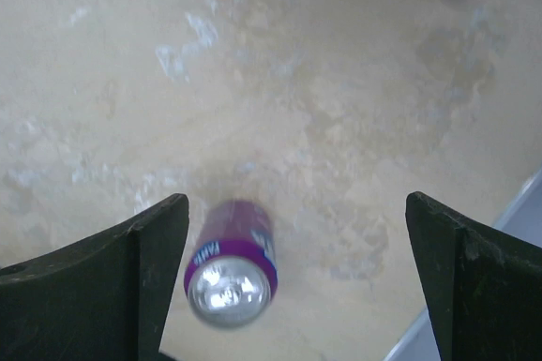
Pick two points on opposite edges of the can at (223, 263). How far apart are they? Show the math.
Physical span ≈ 5.9 cm
Edge pixels: (188, 263), (275, 263)
Apparent span = 275 − 188 = 87 px
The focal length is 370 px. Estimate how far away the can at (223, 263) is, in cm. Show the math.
Distance from the camera = focal length × physical span ÷ apparent span = 370 × 5.9 ÷ 87 = 25.1 cm
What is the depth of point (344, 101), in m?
0.344
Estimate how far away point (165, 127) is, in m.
0.329
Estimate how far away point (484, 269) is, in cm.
8.7
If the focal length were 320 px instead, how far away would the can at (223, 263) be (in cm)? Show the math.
Distance from the camera = focal length × physical span ÷ apparent span = 320 × 5.9 ÷ 87 = 21.7 cm
